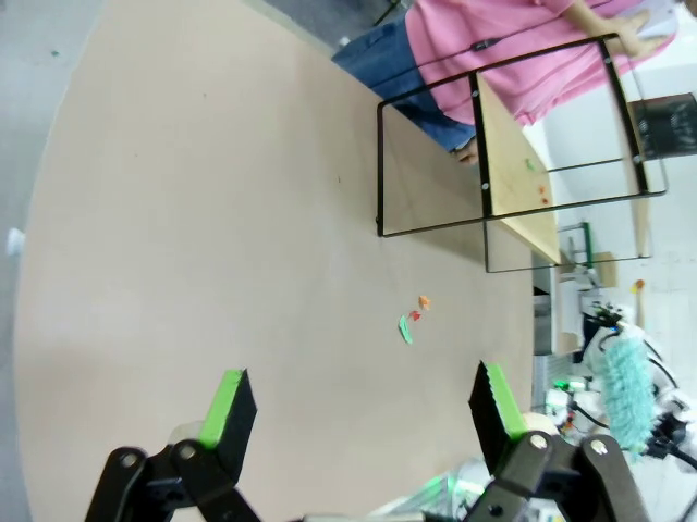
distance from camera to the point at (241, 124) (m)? 0.341
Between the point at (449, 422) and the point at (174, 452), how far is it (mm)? 611
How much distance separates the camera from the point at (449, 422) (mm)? 630
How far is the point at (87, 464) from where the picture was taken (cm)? 20.3
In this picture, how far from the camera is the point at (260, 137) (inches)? 14.2
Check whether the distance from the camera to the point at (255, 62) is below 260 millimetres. no
